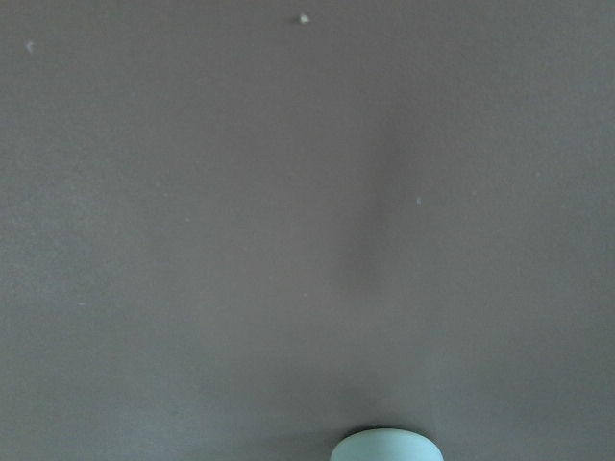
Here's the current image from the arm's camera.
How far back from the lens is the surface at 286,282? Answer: The depth is 16.1 cm.
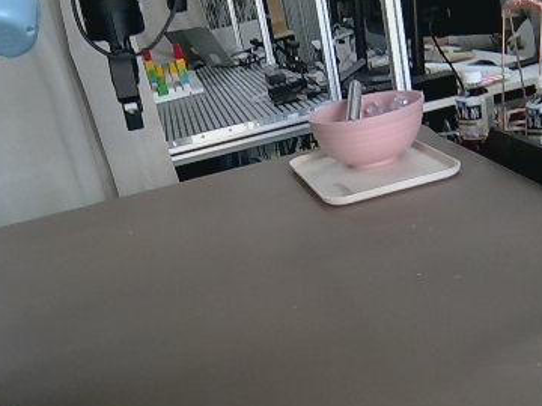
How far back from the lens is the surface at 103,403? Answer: The depth is 64.8 cm.
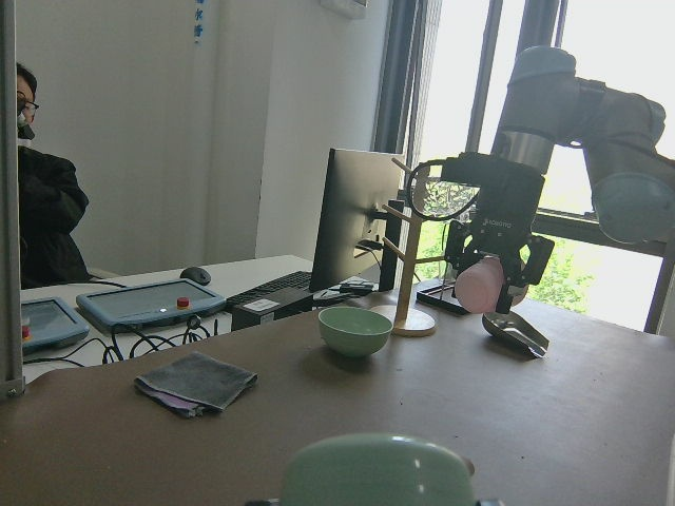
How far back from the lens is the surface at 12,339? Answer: The depth is 59.1 cm.
